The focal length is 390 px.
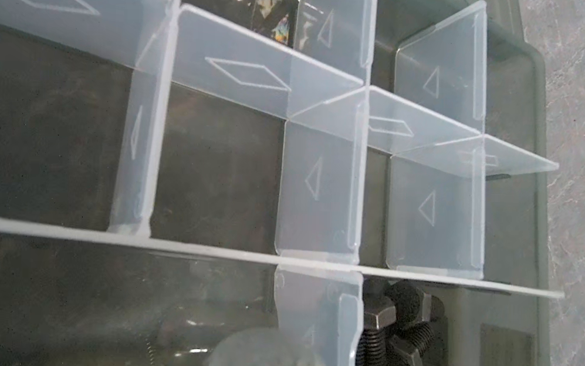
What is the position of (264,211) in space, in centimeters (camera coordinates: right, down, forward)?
(-1.3, 1.2, 18.0)

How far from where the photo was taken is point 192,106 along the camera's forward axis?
16.5 cm

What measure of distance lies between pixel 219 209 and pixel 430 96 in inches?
4.95

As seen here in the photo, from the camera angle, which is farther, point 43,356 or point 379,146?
point 379,146

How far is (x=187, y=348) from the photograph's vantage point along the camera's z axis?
0.15 metres

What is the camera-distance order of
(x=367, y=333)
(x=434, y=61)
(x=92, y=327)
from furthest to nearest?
(x=434, y=61) > (x=367, y=333) > (x=92, y=327)

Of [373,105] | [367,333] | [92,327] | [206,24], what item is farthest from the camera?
[367,333]

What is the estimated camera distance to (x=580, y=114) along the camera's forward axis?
15.35 inches

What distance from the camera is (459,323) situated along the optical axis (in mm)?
254

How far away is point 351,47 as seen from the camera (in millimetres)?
157

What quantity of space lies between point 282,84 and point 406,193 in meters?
0.10

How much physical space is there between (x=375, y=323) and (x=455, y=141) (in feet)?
0.29

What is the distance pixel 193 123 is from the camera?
165 millimetres

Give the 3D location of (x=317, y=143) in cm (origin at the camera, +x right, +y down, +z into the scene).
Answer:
(1.0, -1.5, 16.5)

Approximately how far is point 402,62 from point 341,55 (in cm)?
8.8

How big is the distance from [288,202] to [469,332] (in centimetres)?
15.6

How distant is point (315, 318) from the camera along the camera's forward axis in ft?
0.49

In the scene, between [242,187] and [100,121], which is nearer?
[100,121]

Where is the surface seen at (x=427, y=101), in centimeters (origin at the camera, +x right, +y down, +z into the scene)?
(7.1, -4.0, 21.6)

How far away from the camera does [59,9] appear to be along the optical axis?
116mm

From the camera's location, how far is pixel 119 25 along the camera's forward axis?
4.79 inches

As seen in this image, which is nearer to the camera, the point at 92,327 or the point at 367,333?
the point at 92,327

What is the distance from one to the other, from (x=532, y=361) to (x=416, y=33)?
179 millimetres
